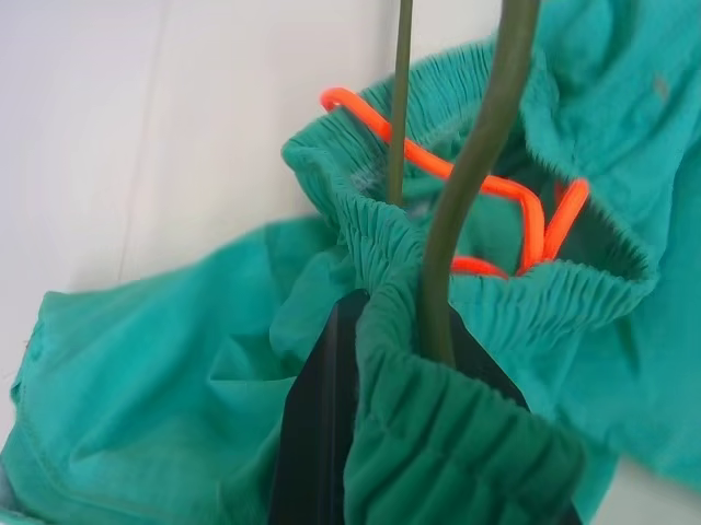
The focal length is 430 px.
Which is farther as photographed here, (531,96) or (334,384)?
(531,96)

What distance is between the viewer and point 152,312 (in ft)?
0.47

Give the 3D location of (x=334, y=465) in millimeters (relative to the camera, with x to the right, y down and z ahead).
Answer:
(-2, 29, 62)

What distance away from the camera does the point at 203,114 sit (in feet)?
0.78

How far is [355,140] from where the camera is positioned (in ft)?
0.49

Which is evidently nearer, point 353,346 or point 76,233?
point 353,346

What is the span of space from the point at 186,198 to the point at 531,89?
6.57 inches

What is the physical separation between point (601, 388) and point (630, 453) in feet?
0.07

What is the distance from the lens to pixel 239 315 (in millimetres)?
149

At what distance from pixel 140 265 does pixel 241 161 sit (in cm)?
7.3

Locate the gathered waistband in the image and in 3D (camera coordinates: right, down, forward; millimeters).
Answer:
(460, 439), at (15, 24, 58)

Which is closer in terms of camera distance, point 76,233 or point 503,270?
point 503,270

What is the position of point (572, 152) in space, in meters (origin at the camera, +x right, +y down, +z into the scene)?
(0.077, -0.039, 0.149)

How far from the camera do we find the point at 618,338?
13.4 cm

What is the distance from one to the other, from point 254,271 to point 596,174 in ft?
0.40

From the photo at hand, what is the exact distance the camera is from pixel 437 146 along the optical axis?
158 mm

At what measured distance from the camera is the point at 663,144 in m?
0.14

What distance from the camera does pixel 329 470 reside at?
6.1 centimetres
